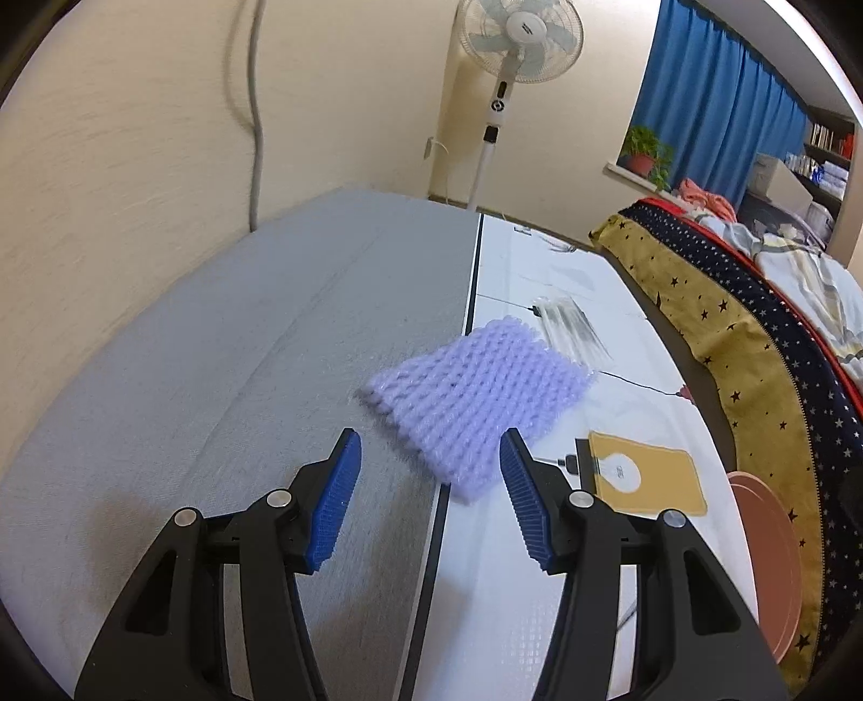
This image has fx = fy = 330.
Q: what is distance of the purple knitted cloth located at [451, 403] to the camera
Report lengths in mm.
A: Approximately 174 millimetres.
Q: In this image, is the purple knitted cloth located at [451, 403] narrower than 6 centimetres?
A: No.
